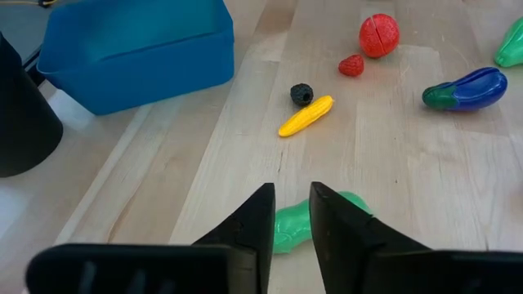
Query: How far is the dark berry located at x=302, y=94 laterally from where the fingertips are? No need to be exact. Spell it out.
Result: twenty-eight millimetres right
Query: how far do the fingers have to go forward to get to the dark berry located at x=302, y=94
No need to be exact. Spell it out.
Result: one hundred seventy-two millimetres
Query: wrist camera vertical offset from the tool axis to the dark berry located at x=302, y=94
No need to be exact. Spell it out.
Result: seventeen millimetres up
